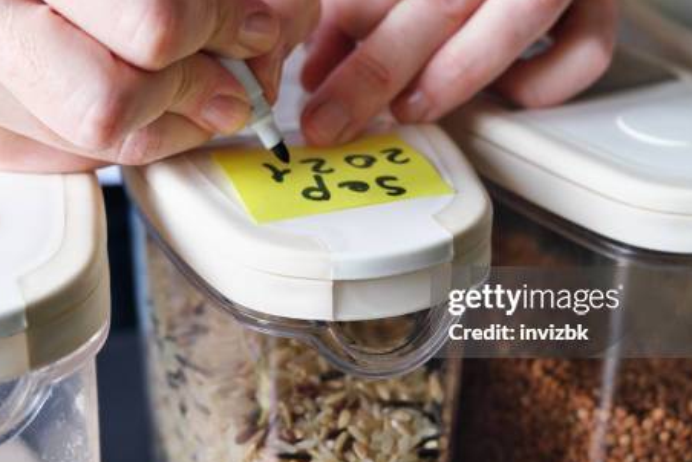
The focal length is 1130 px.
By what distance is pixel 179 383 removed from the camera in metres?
0.63

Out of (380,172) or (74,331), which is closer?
(74,331)

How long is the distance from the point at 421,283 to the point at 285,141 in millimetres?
135

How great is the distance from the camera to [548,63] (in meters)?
0.65

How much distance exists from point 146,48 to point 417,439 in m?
0.25

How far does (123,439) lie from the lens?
0.89 meters

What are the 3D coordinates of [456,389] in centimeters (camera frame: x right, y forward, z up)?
(6, 63, -9)

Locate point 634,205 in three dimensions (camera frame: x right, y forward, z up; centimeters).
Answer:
(14, 56, 1)

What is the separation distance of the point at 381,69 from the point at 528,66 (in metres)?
0.10

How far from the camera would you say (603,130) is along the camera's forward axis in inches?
24.5

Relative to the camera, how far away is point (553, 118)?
638 mm

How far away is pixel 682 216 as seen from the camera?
0.55 metres

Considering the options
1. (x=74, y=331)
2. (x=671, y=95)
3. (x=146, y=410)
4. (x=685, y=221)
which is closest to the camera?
(x=74, y=331)

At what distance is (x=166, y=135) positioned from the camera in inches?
21.2

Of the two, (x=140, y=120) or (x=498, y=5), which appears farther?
(x=498, y=5)

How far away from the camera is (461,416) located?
0.71 metres

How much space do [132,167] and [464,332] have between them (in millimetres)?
189

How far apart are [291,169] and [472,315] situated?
0.38 ft

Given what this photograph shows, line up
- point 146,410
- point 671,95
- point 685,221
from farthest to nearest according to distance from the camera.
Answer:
point 146,410 > point 671,95 > point 685,221

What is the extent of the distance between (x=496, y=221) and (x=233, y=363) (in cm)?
18

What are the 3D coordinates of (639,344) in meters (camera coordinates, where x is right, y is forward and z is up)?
(0.16, 0.63, -0.06)

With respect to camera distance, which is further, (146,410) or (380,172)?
(146,410)

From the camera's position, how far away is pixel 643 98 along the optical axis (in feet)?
2.16
